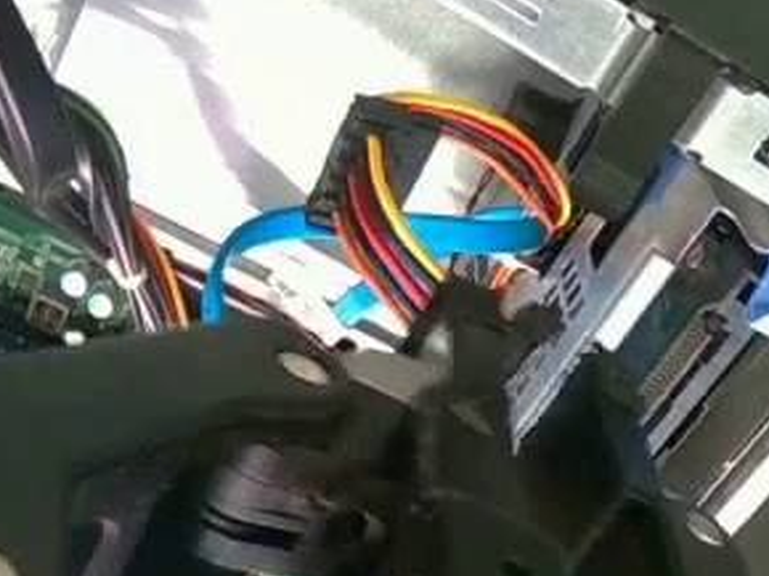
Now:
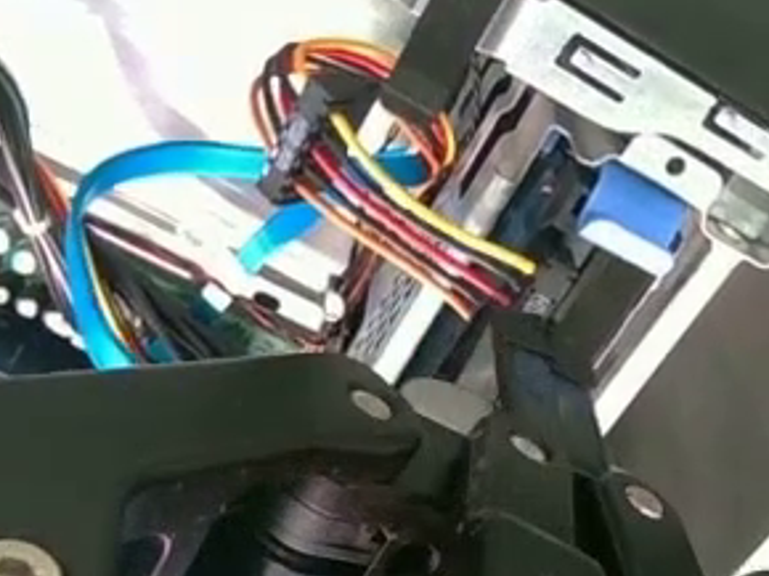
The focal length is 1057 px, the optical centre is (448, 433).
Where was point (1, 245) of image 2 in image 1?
[78, 288]
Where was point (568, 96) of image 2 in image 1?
[762, 190]
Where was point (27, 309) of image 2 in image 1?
hidden
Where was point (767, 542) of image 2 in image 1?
out of view
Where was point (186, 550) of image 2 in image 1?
on the gripper
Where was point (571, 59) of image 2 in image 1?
out of view
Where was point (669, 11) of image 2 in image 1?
out of view
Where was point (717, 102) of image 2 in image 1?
out of view
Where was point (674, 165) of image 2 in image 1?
out of view
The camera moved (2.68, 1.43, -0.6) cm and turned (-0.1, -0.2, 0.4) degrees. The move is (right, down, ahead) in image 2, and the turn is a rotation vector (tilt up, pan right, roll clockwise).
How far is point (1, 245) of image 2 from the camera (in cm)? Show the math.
Match in image 1: (78, 288)
Lens distortion: small
With the camera's turn undone = (78, 288) rotated by (0.1, 0.2, -0.4) degrees = (81, 289)
Disparity in x = 81 - 1 = 80 px
Pixels from centre = 81 - 448 = -367 px
Depth = (focal length * move right - pixels from centre * move ahead) / disparity = (1057 * 2.68 - (-367) * (-0.6)) / 80 = (2832.76 - 220.2) / 80 = 2612.56 / 80 = 32.7 cm
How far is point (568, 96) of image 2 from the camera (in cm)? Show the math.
Match in image 1: (762, 190)
Lens distortion: small
With the camera's turn undone = (762, 190) rotated by (0.1, 0.2, -0.4) degrees = (764, 186)
Disparity in x = 764 - 568 = 196 px
Pixels from centre = 764 - 448 = 316 px
Depth = (focal length * move right - pixels from centre * move ahead) / disparity = (1057 * 2.68 - 316 * (-0.6)) / 196 = (2832.76 - (-189.6)) / 196 = 3022.36 / 196 = 15.4 cm
